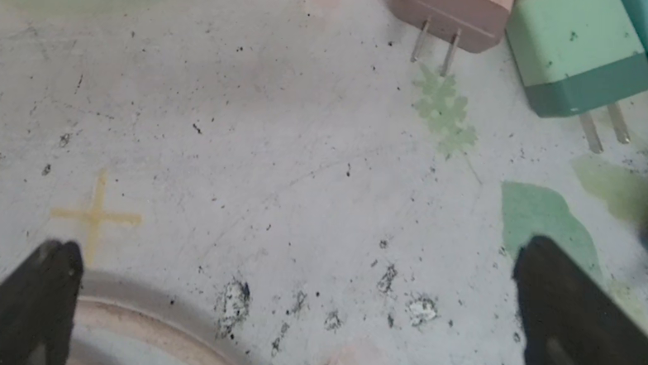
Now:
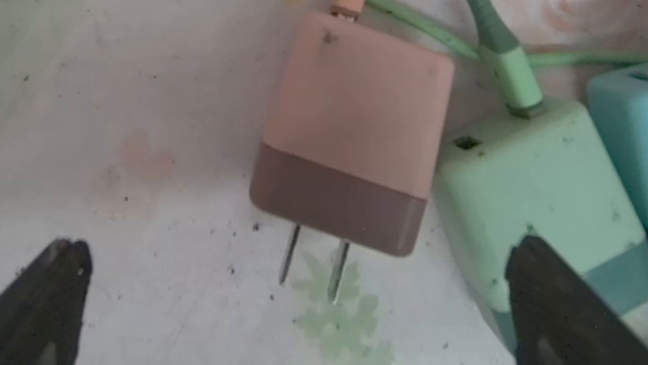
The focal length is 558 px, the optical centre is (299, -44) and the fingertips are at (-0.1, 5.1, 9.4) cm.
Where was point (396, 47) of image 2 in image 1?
out of view
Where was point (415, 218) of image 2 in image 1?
[501, 20]
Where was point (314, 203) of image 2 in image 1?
[441, 3]
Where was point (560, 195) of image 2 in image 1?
[592, 18]
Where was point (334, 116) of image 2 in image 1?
out of view
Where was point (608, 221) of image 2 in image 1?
[621, 37]
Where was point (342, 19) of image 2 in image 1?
out of view
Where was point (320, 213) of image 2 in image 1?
[443, 9]
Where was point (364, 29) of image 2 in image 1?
out of view
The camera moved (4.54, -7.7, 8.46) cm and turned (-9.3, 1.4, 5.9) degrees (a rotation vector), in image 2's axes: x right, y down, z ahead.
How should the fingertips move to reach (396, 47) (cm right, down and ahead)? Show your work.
Same point in image 1: out of view, so can't triangulate
Depth ≈ 13.8 cm
Right of the camera ≈ 2.4 cm
Down from the camera ≈ 2.1 cm
Offset = (right, down, depth) - fingertips = (2.4, 2.1, 13.8) - (-0.1, 5.1, 9.4) = (2.5, -3.0, 4.4) cm
Would closing now pinch that exact spot? no
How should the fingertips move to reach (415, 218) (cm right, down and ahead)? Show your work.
Same point in image 1: (501, 20)
Lens distortion: small
Without the rotation = (501, 20) rotated by (9.3, -1.4, -5.9) degrees = (486, -91)
Disparity in y = -91 - 218 = -309 px
Pixels from centre = -91 - (-44) = -47 px
Depth = (focal length × move down - pixels from centre × move ahead) / disparity = (558 × (-7.7) - (-47) × 8.46) / (-309) = (-4296.6 - (-397.62)) / (-309) = -3898.98 / (-309) = 12.6 cm
Right of the camera ≈ 2.6 cm
Down from the camera ≈ 5.5 cm
Offset = (right, down, depth) - fingertips = (2.6, 5.5, 12.6) - (-0.1, 5.1, 9.4) = (2.7, 0.4, 3.2) cm
Would closing now pinch that exact spot? no
